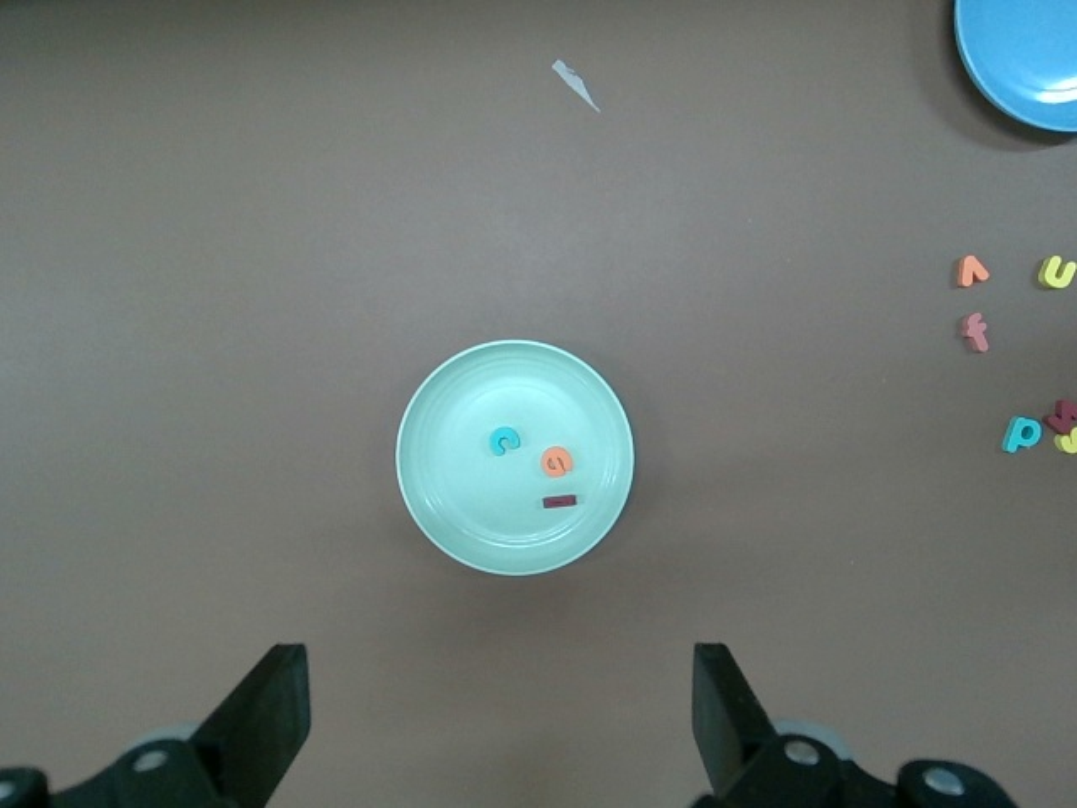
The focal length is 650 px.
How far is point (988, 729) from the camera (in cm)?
58.3
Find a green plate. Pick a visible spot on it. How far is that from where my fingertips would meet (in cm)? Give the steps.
Where the fingertips would meet: pixel (502, 658), depth: about 16.4 cm
Green plate: pixel (510, 509), depth: about 56.1 cm
Ahead = object depth - fingertip depth = 56.1 - 16.4 = 39.7 cm
Right of the fingertips: about -1.8 cm
Down from the fingertips: about 2.2 cm
Distance = sqrt(ahead^2 + right^2 + down^2) = sqrt(39.7^2 + (-1.8)^2 + 2.2^2) = 39.8 cm
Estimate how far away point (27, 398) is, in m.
0.56
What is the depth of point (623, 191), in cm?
54.5
